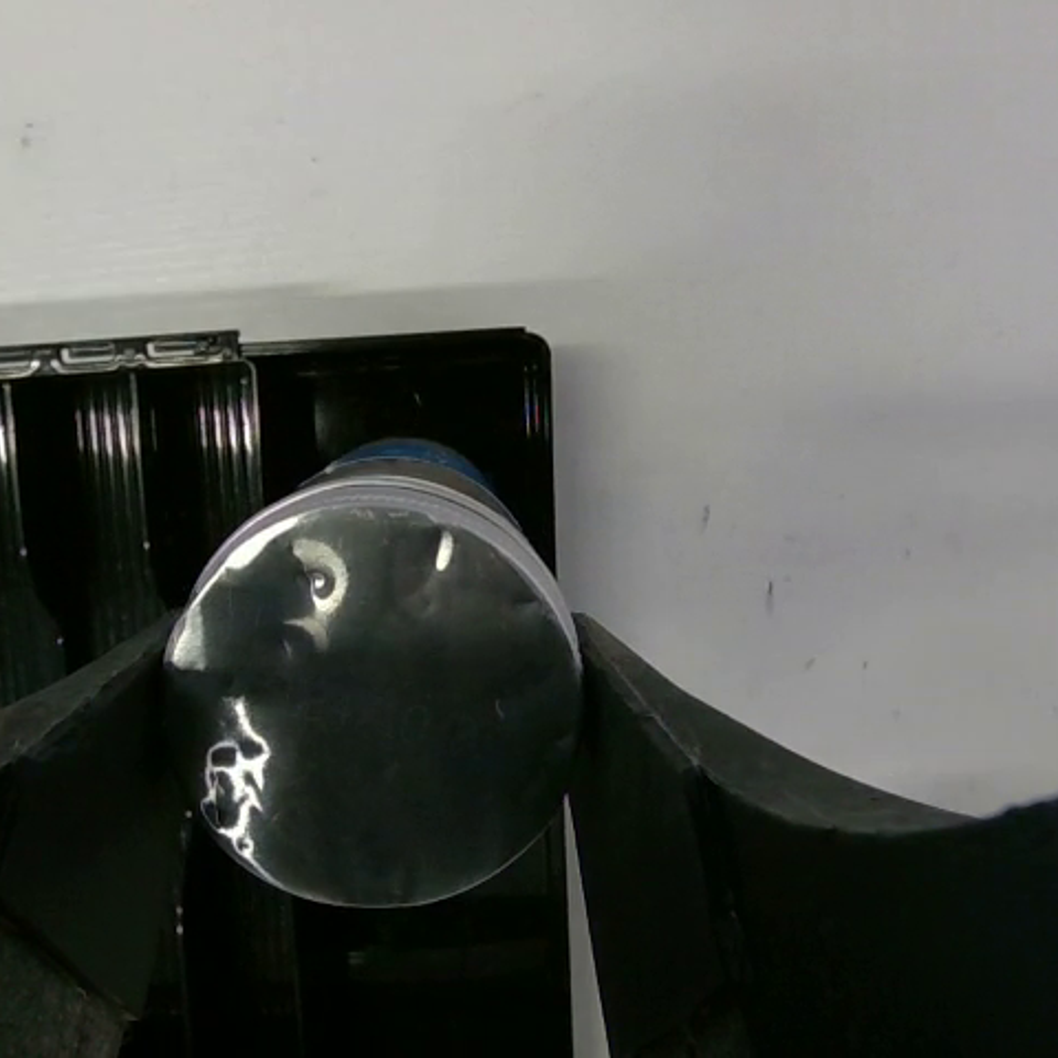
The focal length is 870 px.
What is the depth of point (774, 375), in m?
0.30
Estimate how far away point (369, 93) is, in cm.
29.9
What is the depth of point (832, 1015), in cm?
5.7
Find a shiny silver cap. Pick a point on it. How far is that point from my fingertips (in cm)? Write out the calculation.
Where the fingertips would meet: at (381, 632), depth ≈ 14.9 cm
Shiny silver cap: at (371, 706), depth ≈ 11.3 cm
Ahead = object depth − fingertip depth = 11.3 − 14.9 = -3.6 cm
Right of the fingertips ≈ 0.0 cm
Down from the fingertips ≈ 0.5 cm
Total distance = √(ahead² + right² + down²) = √((-3.6)² + 0.0² + 0.5²) = 3.6 cm
